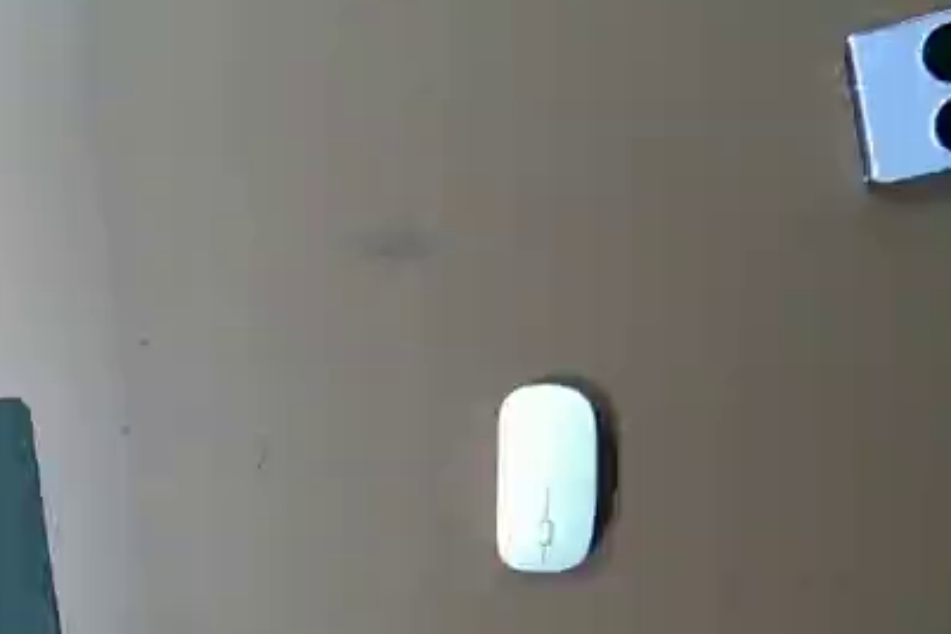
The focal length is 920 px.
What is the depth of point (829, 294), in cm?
53.9
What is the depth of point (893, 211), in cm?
53.3
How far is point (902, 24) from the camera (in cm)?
51.7
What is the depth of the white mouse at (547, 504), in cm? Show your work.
Physical span ≈ 11.1 cm
Edges: (547, 384), (547, 571)
Span in the image = 571 − 384 = 187 px
Distance = focal length × physical span / span in the image = 920 × 11.1 / 187 = 54.6 cm
